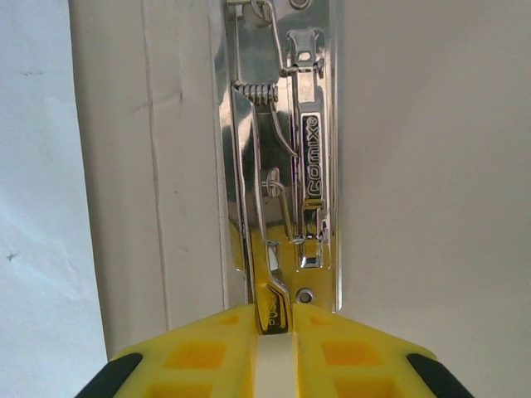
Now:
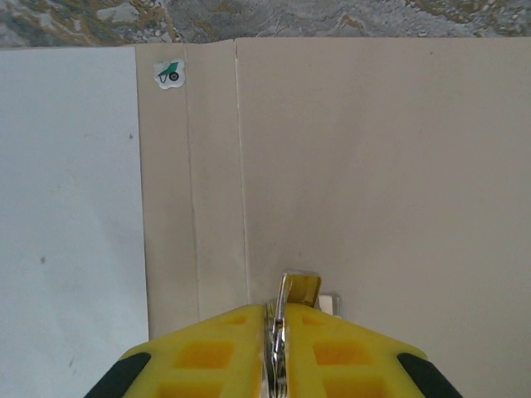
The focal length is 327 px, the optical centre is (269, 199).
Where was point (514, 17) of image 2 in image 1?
out of view
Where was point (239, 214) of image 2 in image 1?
out of view
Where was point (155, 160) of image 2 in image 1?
out of view
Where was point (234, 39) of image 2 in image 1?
out of view
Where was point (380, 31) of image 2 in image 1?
out of view
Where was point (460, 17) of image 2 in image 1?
out of view
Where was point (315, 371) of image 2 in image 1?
on the gripper
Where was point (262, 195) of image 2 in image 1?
out of view
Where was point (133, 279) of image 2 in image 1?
out of view
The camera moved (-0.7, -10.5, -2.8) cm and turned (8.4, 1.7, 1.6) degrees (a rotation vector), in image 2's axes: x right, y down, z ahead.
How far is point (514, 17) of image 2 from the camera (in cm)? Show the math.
Same point in image 1: out of view, so can't triangulate
Depth by eye ≈ 13.9 cm
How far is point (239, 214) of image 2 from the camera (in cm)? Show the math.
Same point in image 1: out of view, so can't triangulate
Depth by eye ≈ 12.8 cm
